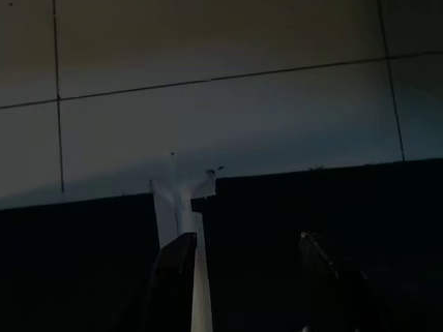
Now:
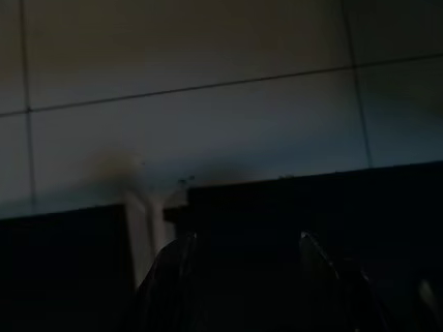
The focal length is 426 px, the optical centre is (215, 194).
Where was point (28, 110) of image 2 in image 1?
[58, 98]
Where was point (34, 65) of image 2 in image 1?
[65, 55]
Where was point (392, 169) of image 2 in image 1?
[426, 162]
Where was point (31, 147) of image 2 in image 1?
[61, 135]
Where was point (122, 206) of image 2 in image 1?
[150, 195]
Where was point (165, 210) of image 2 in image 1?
[192, 200]
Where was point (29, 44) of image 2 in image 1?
[60, 34]
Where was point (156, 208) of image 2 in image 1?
[184, 198]
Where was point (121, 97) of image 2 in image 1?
[150, 87]
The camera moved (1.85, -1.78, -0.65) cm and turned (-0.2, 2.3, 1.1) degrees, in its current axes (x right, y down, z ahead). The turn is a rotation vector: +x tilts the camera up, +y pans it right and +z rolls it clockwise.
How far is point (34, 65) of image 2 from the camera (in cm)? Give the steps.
Match in image 1: (65, 55)
Lens distortion: small
Without the rotation = (65, 55) rotated by (0.2, -2.3, -1.1) degrees = (43, 54)
Parallax in y = 54 - 65 = -11 px
Pixels from centre = 54 - 194 = -140 px
Depth = (focal length * move down - pixels from centre * move ahead) / parallax = (426 * (-1.78) - (-140) * (-0.65)) / (-11) = (-758.28 - 91) / (-11) = -849.28 / (-11) = 77.2 cm
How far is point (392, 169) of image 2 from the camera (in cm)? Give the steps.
Match in image 1: (426, 162)
Lens distortion: small
Without the rotation = (426, 162) rotated by (0.2, -2.3, -1.1) degrees = (405, 157)
Parallax in x = 405 - 392 = 13 px
Pixels from centre = 405 - 215 = 190 px
Depth = (focal length * move right - pixels from centre * move ahead) / parallax = (426 * 1.85 - 190 * (-0.65)) / 13 = (788.1 - (-123.5)) / 13 = 911.6 / 13 = 70.1 cm
